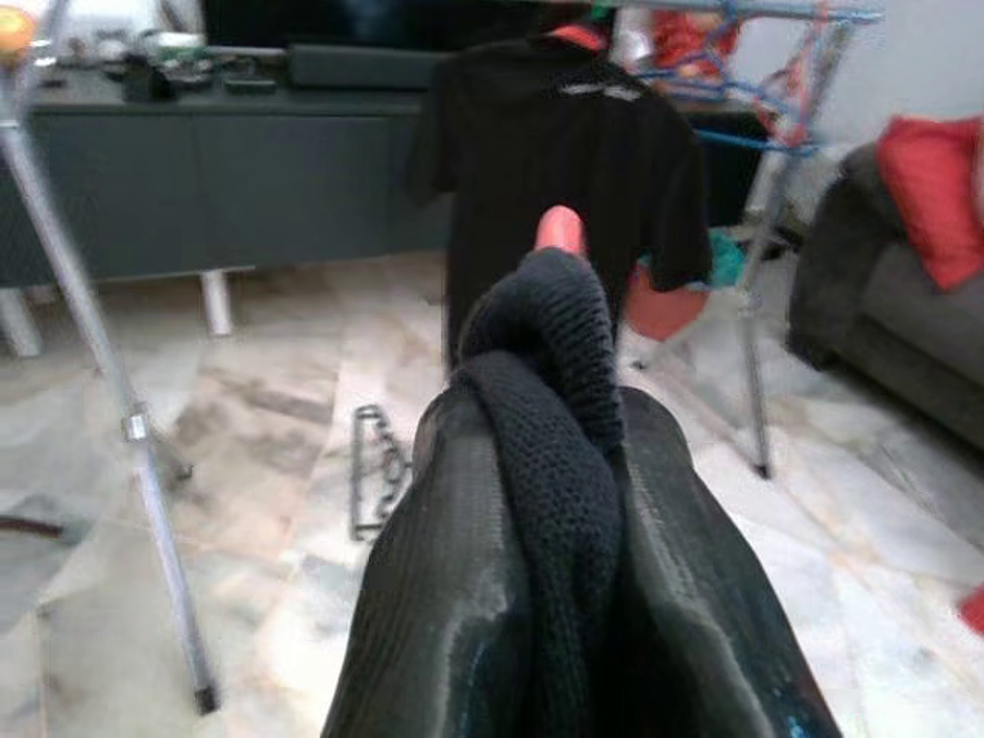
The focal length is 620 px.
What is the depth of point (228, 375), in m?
1.359
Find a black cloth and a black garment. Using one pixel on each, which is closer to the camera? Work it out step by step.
Black cloth: pixel (538, 354), depth ≈ 7.9 cm
Black garment: pixel (534, 126), depth ≈ 85.7 cm
Depths: 7.9 < 85.7
Closer: black cloth
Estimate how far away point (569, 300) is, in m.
0.072
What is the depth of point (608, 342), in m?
0.072
